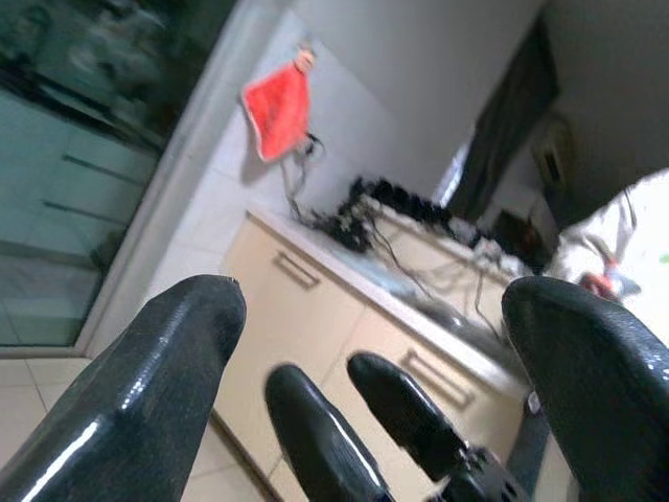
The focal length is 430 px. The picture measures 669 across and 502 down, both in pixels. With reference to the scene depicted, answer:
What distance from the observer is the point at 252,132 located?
114.0 centimetres

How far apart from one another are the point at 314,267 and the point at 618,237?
0.773 meters

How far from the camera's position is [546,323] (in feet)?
0.278

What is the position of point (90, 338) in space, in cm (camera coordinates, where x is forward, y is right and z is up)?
(118.5, -70.7, -23.8)

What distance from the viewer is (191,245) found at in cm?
117.8

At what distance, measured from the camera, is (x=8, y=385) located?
3.388 ft

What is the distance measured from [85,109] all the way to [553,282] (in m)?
1.152

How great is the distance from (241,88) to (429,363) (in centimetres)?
82.5

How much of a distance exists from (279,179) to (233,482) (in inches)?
34.02

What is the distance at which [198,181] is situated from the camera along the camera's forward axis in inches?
43.98

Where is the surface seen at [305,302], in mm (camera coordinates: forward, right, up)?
(1146, -94, -133)

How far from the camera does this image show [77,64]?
0.929 meters

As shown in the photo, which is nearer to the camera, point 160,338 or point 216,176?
point 160,338

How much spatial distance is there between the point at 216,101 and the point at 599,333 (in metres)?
1.169

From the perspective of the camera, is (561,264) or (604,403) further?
(561,264)

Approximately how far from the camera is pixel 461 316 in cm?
125.8

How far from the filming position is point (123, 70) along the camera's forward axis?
0.988 meters

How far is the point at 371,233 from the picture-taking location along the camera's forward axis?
4.788 ft

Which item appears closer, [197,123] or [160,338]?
[160,338]

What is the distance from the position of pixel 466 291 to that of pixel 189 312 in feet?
4.209

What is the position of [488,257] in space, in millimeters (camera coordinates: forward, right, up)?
(1302, 456, -12)
